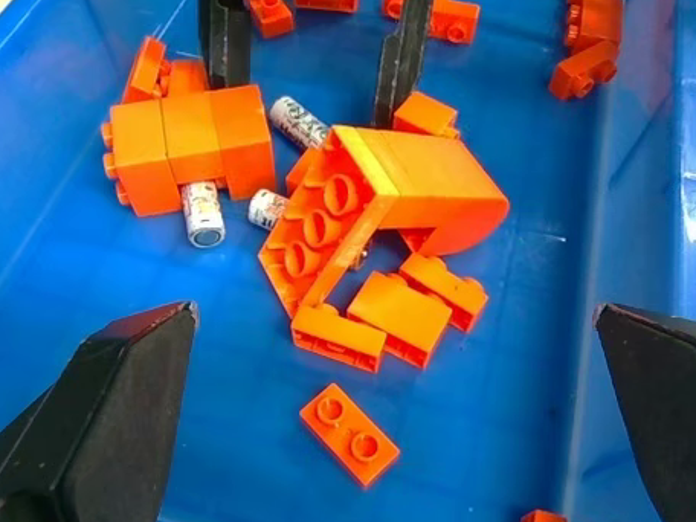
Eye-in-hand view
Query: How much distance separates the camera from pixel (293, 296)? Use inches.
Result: The camera is 7.9 inches from pixel (293, 296).
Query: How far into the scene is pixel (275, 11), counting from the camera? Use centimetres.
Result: Maybe 27.3 centimetres.
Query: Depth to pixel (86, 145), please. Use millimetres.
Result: The camera is 242 millimetres from pixel (86, 145).
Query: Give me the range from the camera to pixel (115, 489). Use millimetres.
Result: About 68 millimetres from the camera.
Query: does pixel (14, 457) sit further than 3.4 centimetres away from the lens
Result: Yes
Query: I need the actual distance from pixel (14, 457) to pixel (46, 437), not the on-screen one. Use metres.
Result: approx 0.003 metres
